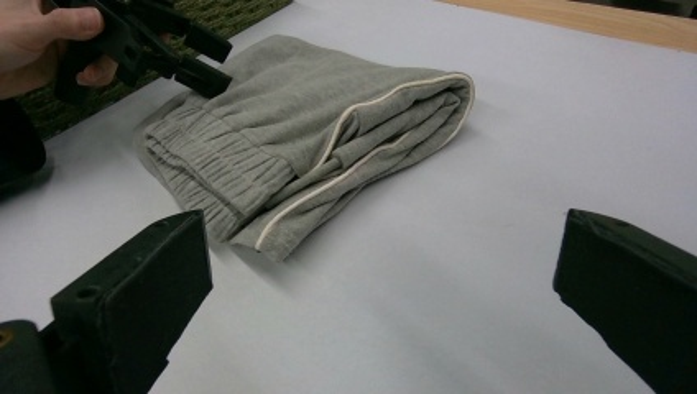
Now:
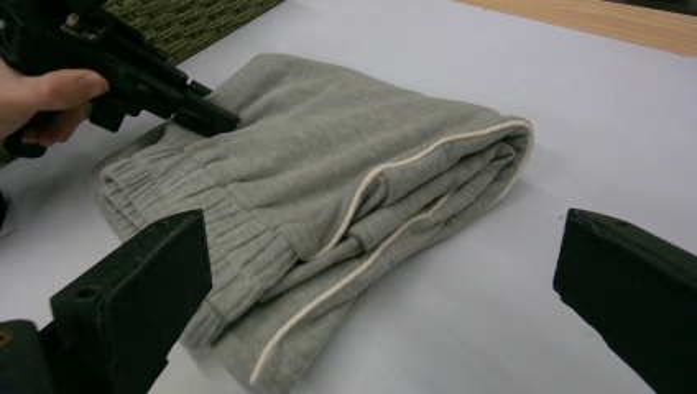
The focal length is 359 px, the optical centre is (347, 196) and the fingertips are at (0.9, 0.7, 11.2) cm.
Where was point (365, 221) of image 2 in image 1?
[344, 146]
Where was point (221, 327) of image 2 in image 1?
[237, 224]
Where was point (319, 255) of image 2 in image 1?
[310, 172]
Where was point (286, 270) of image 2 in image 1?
[286, 181]
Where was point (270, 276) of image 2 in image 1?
[274, 185]
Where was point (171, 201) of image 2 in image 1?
[199, 142]
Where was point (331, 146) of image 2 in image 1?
[321, 102]
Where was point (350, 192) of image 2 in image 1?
[333, 126]
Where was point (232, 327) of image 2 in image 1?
[245, 225]
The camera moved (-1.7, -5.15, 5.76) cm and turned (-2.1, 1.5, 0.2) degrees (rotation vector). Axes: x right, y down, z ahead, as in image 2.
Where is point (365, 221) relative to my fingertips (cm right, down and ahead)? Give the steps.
Match in image 1: (344, 146)
Lens distortion: small
Without the rotation = (344, 146) rotated by (2.1, -1.5, -0.2) degrees = (334, 133)
Disparity in y = 133 − 221 = -88 px
Pixels from centre = 133 − 196 = -63 px
Depth = (focal length × move down − pixels from centre × move ahead) / disparity = (359 × (-5.15) − (-63) × 5.76) / (-88) = (-1848.85 − (-362.88)) / (-88) = -1485.97 / (-88) = 16.9 cm
Right of the camera = (x − centre x) × depth / focal length = (365 − 347) × 16.9 / 359 = 0.8 cm
Down from the camera = (y − centre y) × depth / focal length = (221 − 196) × 16.9 / 359 = 1.2 cm
From the fingertips = (right, down, depth) − fingertips = (0.8, 1.2, 16.9) − (0.9, 0.7, 11.2) = (-0.1, 0.5, 5.7) cm
Between the fingers? no
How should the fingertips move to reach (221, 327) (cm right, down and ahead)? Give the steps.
Match in image 1: (237, 224)
Lens distortion: small
Without the rotation = (237, 224) rotated by (2.1, -1.5, -0.2) degrees = (227, 211)
Disparity in y = 211 − 327 = -116 px
Pixels from centre = 211 − 196 = 15 px
Depth = (focal length × move down − pixels from centre × move ahead) / disparity = (359 × (-5.15) − 15 × 5.76) / (-116) = (-1848.85 − 86.4) / (-116) = -1935.25 / (-116) = 16.7 cm
Right of the camera = (x − centre x) × depth / focal length = (221 − 347) × 16.7 / 359 = -5.9 cm
Down from the camera = (y − centre y) × depth / focal length = (327 − 196) × 16.7 / 359 = 6.1 cm
From the fingertips = (right, down, depth) − fingertips = (-5.9, 6.1, 16.7) − (0.9, 0.7, 11.2) = (-6.8, 5.4, 5.5) cm
Between the fingers? no
